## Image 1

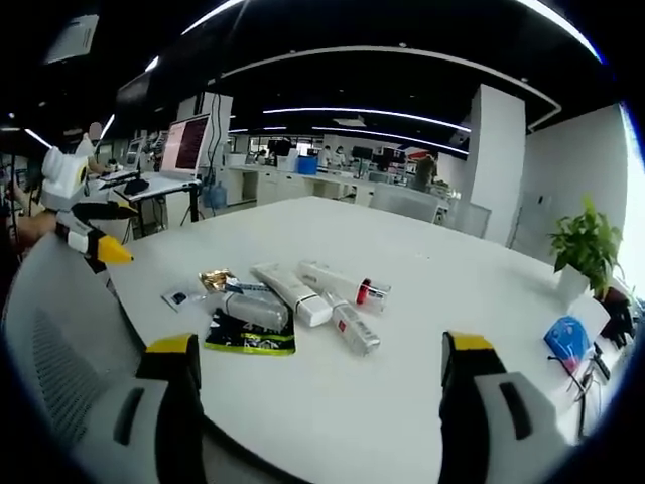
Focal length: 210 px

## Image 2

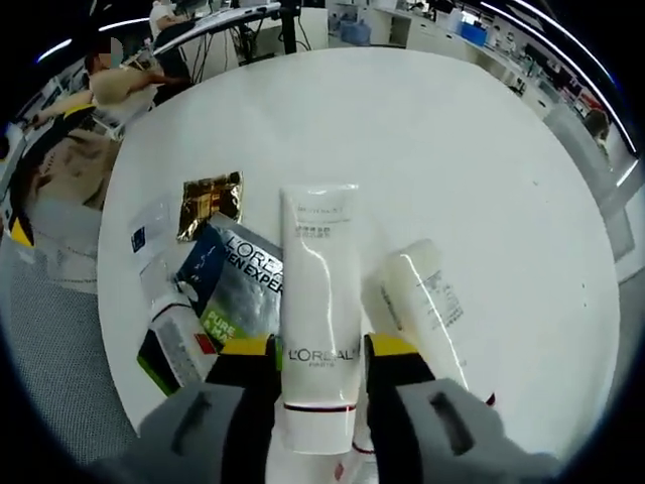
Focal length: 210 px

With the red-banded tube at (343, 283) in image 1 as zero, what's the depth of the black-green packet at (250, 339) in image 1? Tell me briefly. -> -10.8 cm.
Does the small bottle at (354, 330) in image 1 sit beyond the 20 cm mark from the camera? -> Yes.
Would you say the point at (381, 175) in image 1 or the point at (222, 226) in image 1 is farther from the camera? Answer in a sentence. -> The point at (381, 175) in image 1, it's more distant.
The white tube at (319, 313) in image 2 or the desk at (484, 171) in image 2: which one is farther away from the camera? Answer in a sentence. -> My answer is the desk.
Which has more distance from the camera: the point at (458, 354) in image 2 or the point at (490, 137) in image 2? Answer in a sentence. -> It would be the point at (490, 137) in image 2.
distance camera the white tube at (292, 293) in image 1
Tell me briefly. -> Around 30.7 cm.
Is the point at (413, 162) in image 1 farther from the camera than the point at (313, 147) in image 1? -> No.
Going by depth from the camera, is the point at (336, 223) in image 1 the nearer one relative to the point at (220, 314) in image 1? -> No.
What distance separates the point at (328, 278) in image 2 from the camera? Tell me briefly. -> Estimated at 12.5 cm.
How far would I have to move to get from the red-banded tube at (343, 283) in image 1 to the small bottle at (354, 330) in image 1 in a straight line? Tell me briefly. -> roughly 10.7 cm
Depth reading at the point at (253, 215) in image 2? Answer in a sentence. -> The depth is 16.2 cm.
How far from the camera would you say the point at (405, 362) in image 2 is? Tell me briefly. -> 7.4 cm or so.
